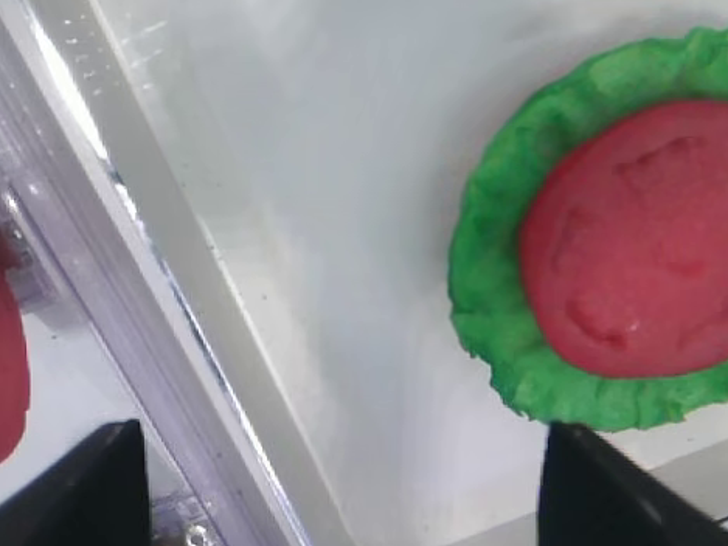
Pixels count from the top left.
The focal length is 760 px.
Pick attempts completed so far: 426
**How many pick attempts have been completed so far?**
A total of 426 pick attempts have been completed so far.

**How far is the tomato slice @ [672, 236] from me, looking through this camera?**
20.3 centimetres

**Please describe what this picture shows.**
The picture shows a round red piece resembling a tomato slice on top of a green, lettuce-like piece in a pale container, with part of another red object at the left and two dark, blurred gripper tips at the bottom.

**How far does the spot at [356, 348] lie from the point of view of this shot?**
23.9 centimetres

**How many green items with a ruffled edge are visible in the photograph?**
There is one green item with a ruffled edge visible.

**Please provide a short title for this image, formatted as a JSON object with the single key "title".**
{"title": "Imitation Food Pieces in a Pale Container"}

